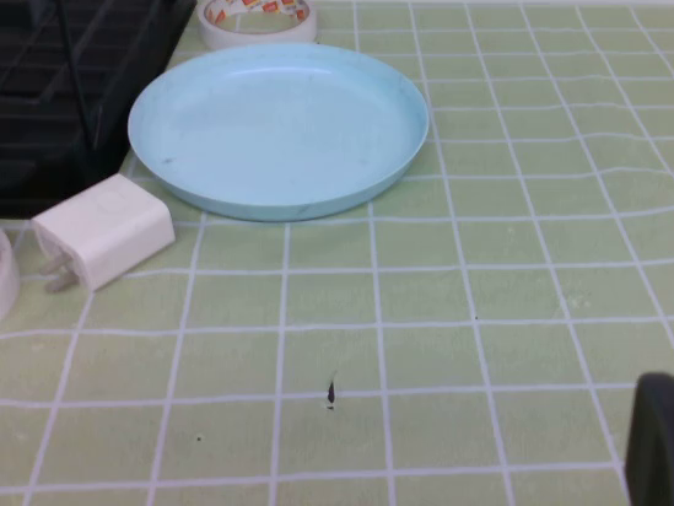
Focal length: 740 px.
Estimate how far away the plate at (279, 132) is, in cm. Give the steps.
Actual size: about 18.6 cm
Edge pixels: (129, 132), (426, 132)
Size in the image = 426 - 129 = 297 px
Distance = focal length * actual size / size in the image = 740 * 18.6 / 297 = 46.3 cm
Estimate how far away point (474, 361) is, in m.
0.36
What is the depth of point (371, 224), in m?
0.43
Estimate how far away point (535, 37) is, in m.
0.62
